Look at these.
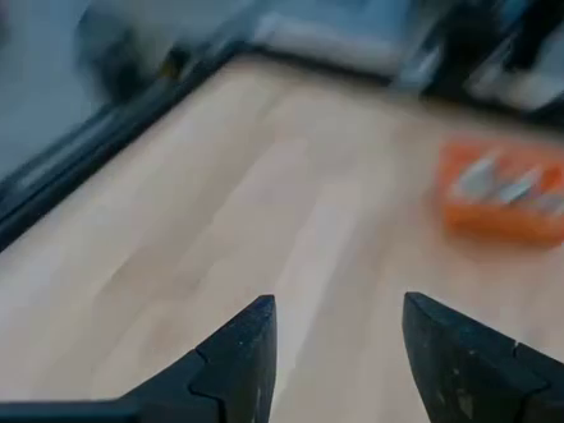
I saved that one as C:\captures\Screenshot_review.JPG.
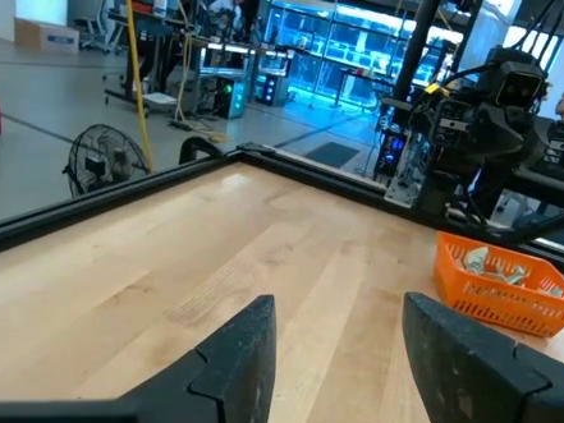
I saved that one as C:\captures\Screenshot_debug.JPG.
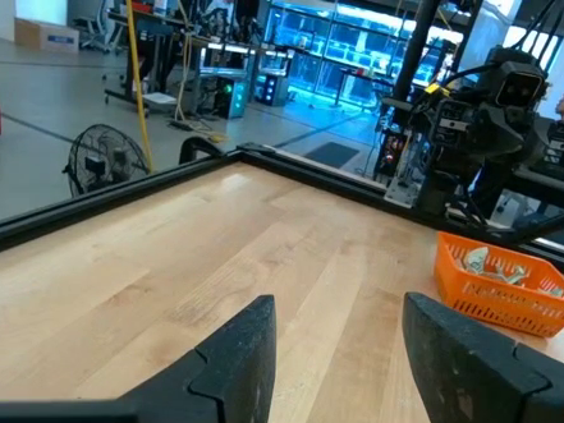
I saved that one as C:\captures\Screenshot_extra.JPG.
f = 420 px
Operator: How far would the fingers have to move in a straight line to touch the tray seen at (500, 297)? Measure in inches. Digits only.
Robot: 15.5
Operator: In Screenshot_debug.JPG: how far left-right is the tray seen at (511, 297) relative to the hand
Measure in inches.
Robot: 8.5 right
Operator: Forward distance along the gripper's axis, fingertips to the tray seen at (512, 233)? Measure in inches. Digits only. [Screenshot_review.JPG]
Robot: 12.9
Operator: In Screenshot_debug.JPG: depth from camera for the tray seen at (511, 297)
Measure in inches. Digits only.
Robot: 17.3
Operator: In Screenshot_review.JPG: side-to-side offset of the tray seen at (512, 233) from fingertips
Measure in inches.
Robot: 8.7 right
